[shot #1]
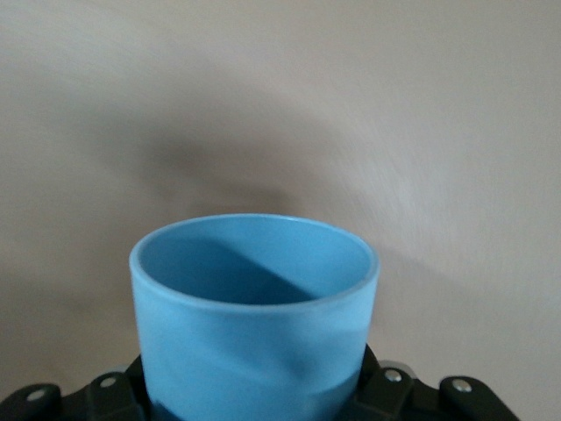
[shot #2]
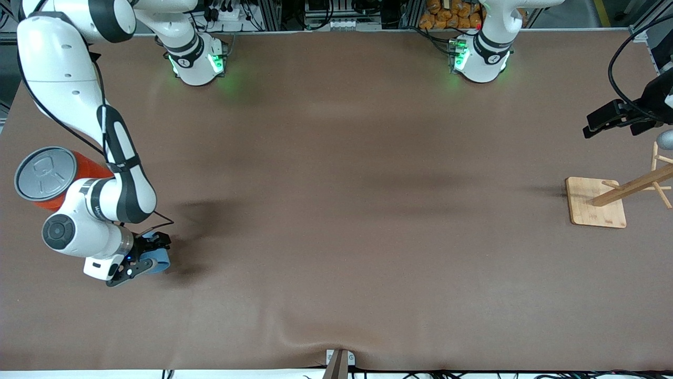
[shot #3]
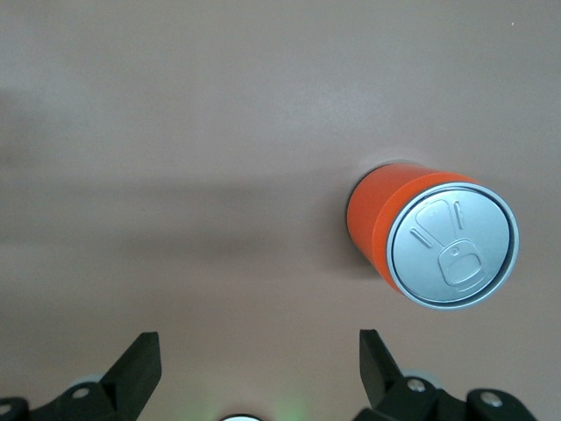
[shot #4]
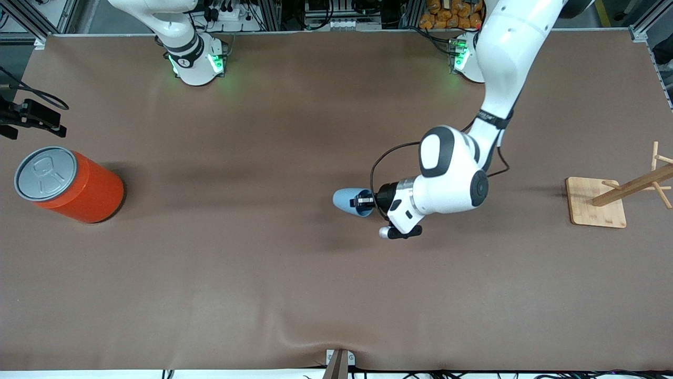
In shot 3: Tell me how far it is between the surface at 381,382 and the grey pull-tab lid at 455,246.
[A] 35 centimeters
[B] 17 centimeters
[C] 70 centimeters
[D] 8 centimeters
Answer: A
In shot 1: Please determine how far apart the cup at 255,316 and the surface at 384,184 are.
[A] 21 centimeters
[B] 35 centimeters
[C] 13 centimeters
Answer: C
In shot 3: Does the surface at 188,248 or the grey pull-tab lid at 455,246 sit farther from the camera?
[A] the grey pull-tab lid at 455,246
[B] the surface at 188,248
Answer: B
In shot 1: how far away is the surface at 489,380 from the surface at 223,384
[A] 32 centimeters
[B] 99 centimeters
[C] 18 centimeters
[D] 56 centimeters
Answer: C
